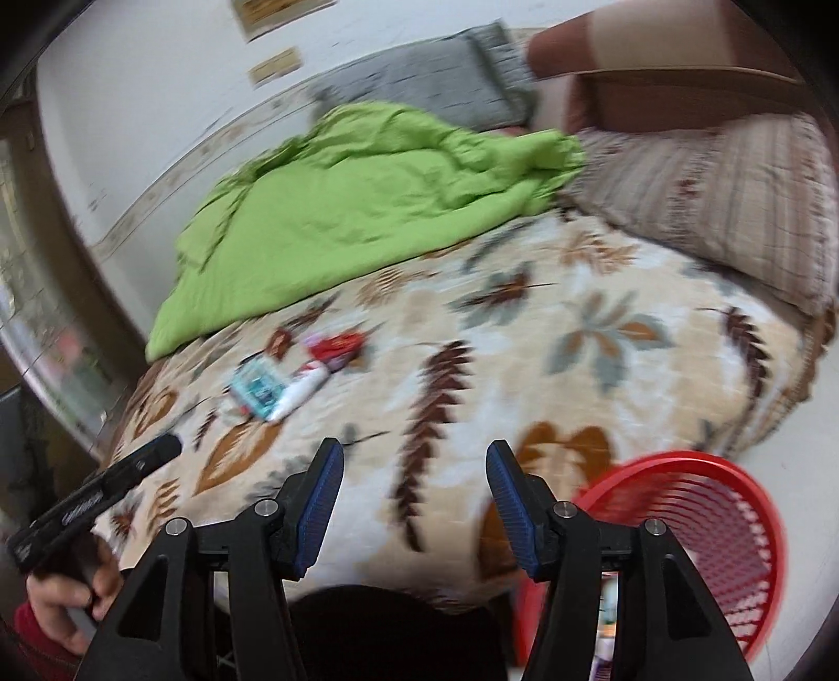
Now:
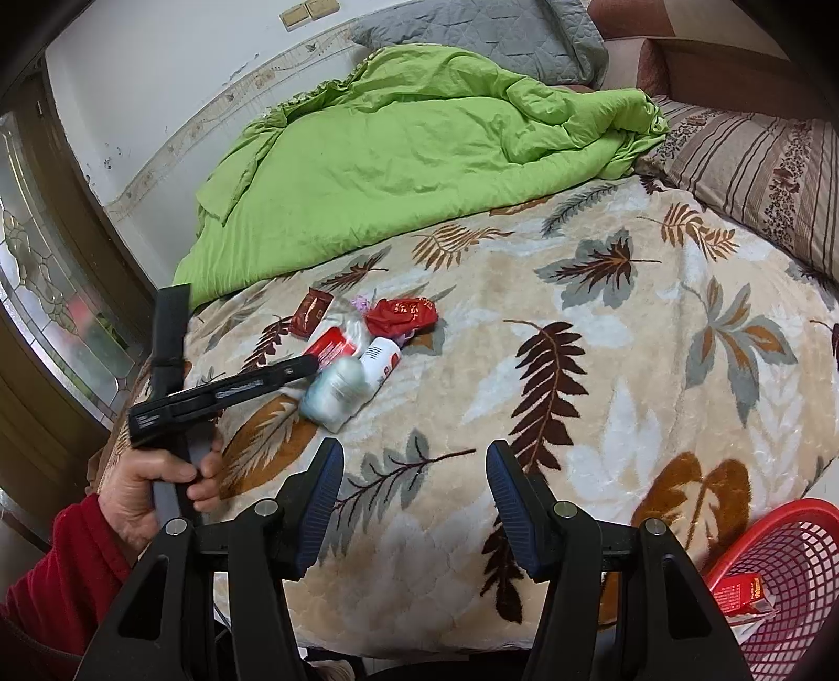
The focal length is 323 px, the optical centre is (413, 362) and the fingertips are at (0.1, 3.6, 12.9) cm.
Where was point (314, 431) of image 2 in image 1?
[278, 431]
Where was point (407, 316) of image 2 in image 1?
[343, 346]
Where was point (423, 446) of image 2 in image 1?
[352, 432]
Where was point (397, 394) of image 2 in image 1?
[337, 401]
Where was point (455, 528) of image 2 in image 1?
[373, 484]
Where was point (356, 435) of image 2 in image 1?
[308, 431]
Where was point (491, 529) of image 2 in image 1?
[397, 482]
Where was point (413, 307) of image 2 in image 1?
[349, 339]
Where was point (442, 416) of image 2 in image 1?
[367, 412]
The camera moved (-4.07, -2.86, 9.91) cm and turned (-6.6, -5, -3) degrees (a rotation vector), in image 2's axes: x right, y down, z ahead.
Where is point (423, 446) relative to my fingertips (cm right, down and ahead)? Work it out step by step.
Match in image 1: (352, 432)
Lens distortion: small
Without the rotation = (352, 432) rotated by (6.6, 5, 3) degrees = (379, 391)
Shift in y = 391 - 446 = -55 px
Pixels from centre = 391 - 362 = 29 px
Depth = (focal length * move down - pixels from centre * move ahead) / shift = (323 * (-2.86) - 29 * 9.91) / (-55) = (-923.78 - 287.39) / (-55) = -1211.17 / (-55) = 22.0 cm
Right of the camera = (x - centre x) * depth / focal length = (423 - 413) * 22.0 / 323 = 0.7 cm
Down from the camera = (y - centre y) * depth / focal length = (446 - 362) * 22.0 / 323 = 5.7 cm
Offset = (right, down, depth) - fingertips = (0.7, 5.7, 22.0) - (0.1, 3.6, 12.9) = (0.6, 2.1, 9.1) cm
Would closing now pinch that exact spot? no
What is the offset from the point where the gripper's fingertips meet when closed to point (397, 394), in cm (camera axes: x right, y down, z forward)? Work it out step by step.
Match in image 1: (337, 401)
Lens distortion: small
Without the rotation = (337, 401) rotated by (6.6, 5, 3) degrees = (366, 360)
Shift in y = 360 - 394 = -34 px
Pixels from centre = 360 - 362 = -2 px
Depth = (focal length * move down - pixels from centre * move ahead) / shift = (323 * (-2.86) - (-2) * 9.91) / (-34) = (-923.78 - (-19.82)) / (-34) = -903.96 / (-34) = 26.6 cm
Right of the camera = (x - centre x) * depth / focal length = (397 - 413) * 26.6 / 323 = -1.3 cm
Down from the camera = (y - centre y) * depth / focal length = (394 - 362) * 26.6 / 323 = 2.6 cm
Offset = (right, down, depth) - fingertips = (-1.3, 2.6, 26.6) - (0.1, 3.6, 12.9) = (-1.4, -1.0, 13.7) cm
Would closing now pinch that exact spot? no
